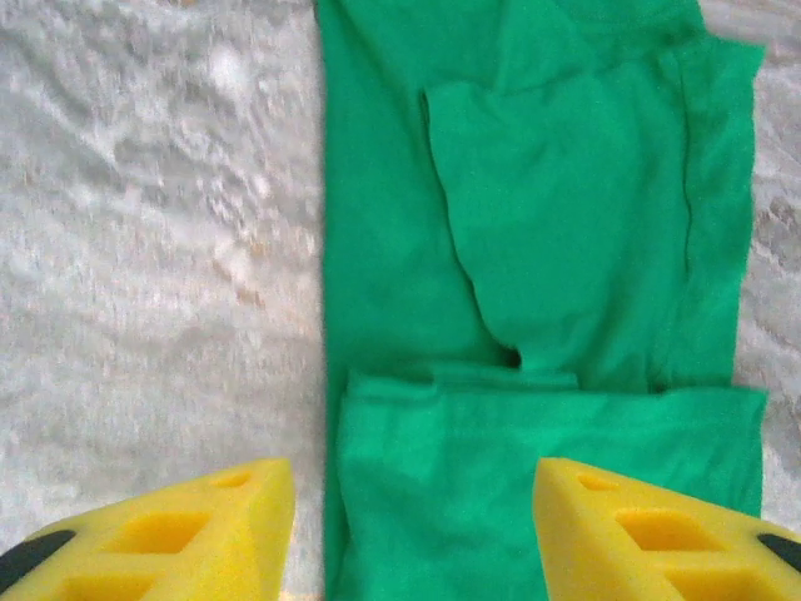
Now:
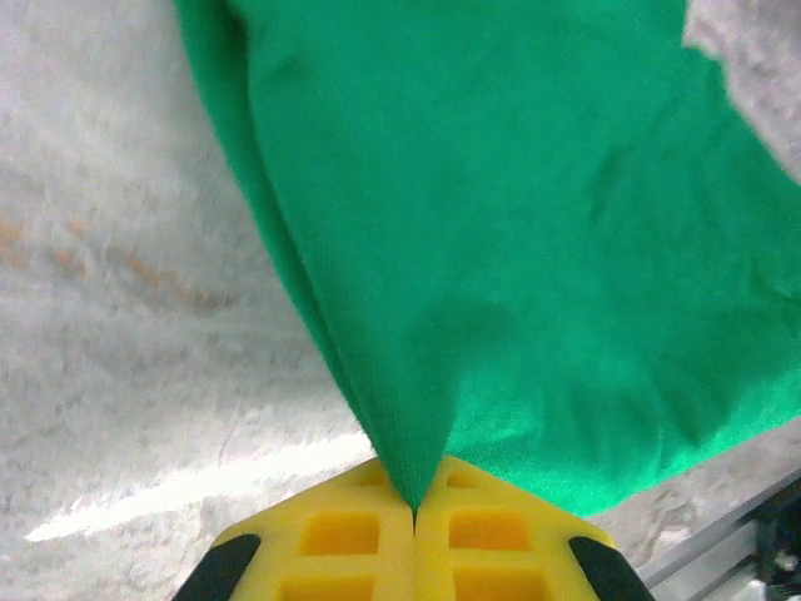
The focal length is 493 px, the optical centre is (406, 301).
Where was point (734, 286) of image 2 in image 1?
out of view
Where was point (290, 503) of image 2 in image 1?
on the gripper
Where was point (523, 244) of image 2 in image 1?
out of view
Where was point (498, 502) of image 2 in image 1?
on the gripper
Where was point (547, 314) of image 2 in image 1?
out of view
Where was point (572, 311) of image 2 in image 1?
out of view
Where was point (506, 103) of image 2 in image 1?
out of view
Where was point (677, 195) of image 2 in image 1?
out of view
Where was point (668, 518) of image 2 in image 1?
out of view
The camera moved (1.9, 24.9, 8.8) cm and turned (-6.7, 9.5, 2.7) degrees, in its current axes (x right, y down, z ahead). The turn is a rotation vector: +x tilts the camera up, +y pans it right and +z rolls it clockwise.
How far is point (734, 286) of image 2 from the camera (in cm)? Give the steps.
In image 1: out of view, so can't triangulate
Depth ≈ 27.5 cm
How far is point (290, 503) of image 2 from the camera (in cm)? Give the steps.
In image 1: it moves with the camera, so can't triangulate
Depth ≈ 7.1 cm
